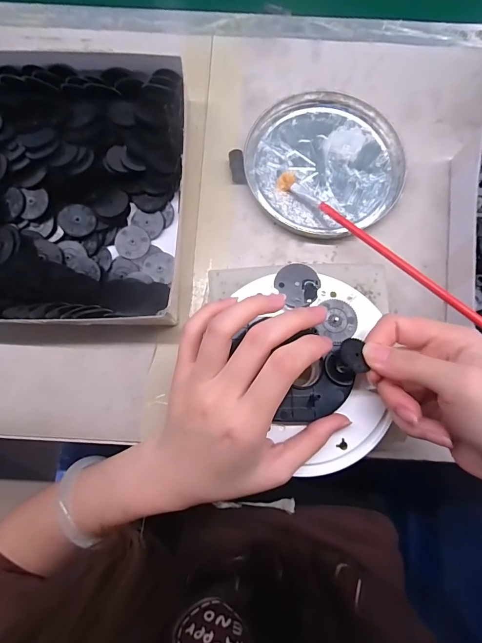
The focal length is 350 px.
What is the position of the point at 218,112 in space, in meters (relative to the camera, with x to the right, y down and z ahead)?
(-0.020, -0.183, 0.307)

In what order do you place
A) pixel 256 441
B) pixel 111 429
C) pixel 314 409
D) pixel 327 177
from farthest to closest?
1. pixel 327 177
2. pixel 111 429
3. pixel 314 409
4. pixel 256 441

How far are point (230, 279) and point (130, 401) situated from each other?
116mm

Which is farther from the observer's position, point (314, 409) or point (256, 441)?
point (314, 409)

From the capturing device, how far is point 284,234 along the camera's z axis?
11.18 inches

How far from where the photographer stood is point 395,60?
31.5 cm

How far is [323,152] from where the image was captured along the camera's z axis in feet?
0.977

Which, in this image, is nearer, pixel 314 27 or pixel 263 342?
pixel 263 342

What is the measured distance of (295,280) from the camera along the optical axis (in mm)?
225

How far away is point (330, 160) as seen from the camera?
0.973 ft

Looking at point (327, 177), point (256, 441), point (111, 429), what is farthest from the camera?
point (327, 177)

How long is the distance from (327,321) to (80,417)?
0.615ft

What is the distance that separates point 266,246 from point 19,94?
0.752ft

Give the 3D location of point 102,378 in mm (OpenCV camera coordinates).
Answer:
(-103, 42, 261)

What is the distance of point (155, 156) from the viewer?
27.2cm

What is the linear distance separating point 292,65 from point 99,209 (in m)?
0.216

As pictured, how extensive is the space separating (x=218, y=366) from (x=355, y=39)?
33.7cm

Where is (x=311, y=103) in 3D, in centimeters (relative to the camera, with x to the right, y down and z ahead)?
(6.2, -19.0, 30.6)

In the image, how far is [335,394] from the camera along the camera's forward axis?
20.7 centimetres

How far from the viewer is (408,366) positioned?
0.576ft

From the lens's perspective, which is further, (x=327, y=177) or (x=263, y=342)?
(x=327, y=177)

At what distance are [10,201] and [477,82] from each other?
15.99 inches

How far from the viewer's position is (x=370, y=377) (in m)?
0.192
